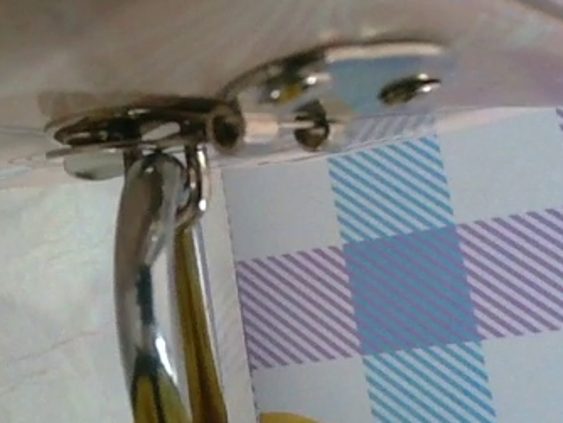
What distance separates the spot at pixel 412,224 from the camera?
21 in

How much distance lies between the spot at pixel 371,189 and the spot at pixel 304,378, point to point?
6 in

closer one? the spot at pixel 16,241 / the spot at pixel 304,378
The spot at pixel 16,241

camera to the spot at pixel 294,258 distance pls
22 in

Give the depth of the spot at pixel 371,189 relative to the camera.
21 in

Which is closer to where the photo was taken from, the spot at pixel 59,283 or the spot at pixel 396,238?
The spot at pixel 59,283

